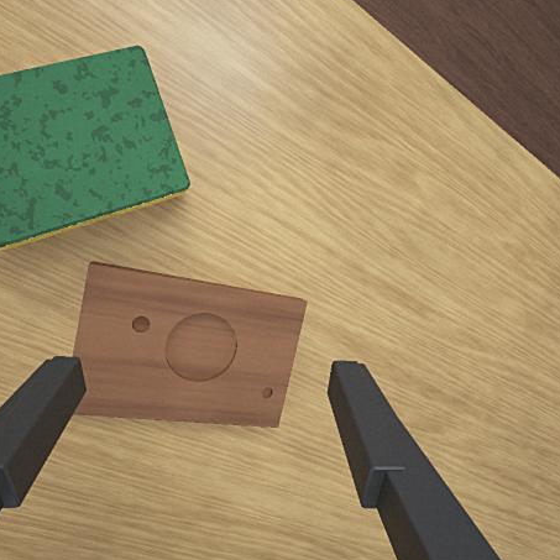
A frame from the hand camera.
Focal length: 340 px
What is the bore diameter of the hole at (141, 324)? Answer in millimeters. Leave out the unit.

9

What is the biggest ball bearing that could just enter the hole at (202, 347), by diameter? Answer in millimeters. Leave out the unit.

39

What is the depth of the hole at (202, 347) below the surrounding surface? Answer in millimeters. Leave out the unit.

3

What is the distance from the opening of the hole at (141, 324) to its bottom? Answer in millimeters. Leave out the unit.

4

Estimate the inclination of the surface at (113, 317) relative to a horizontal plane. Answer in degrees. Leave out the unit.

0

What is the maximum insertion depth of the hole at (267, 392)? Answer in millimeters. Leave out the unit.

3

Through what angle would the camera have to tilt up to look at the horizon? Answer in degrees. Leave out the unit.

69

